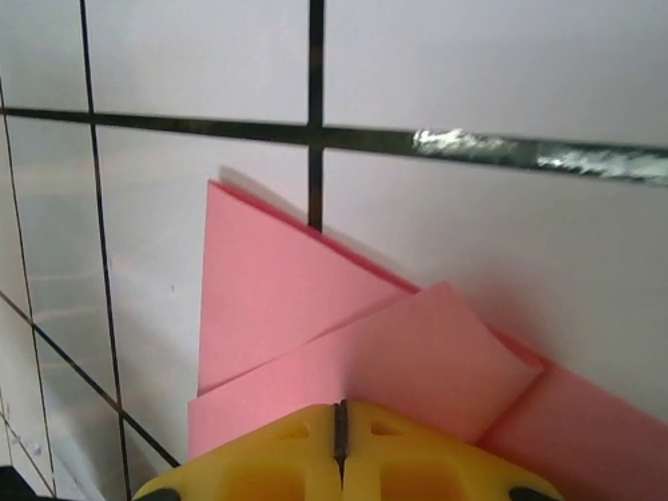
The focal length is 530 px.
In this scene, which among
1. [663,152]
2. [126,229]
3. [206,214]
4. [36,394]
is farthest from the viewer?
[36,394]

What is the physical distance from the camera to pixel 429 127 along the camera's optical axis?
74 mm

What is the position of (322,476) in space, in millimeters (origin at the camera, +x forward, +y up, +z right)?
(67, -29, -1)

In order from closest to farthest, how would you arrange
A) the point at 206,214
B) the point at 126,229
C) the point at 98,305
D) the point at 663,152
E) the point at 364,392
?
the point at 663,152 → the point at 364,392 → the point at 206,214 → the point at 126,229 → the point at 98,305

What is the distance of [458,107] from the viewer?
2.76 inches

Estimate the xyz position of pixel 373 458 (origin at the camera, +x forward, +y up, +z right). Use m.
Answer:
(0.071, -0.028, 0.005)

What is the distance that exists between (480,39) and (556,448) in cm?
5.4

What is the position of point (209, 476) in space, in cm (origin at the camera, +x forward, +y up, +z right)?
(6.8, -2.9, -1.6)

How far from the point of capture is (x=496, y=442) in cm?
7.5

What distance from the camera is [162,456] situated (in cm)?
16.5

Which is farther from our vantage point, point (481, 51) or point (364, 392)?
point (364, 392)

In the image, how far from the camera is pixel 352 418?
0.082 metres

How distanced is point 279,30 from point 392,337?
0.057 m

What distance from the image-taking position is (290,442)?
0.076 meters

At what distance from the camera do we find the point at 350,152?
8.6 cm

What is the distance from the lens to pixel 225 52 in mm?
105

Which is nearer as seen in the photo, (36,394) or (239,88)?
(239,88)

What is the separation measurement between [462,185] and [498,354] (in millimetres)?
23

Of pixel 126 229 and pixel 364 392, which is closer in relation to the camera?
pixel 364 392

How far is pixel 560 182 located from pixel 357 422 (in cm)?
4.6

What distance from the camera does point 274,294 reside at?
105mm

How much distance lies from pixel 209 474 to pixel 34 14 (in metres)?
0.180

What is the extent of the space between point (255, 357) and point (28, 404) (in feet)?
0.786
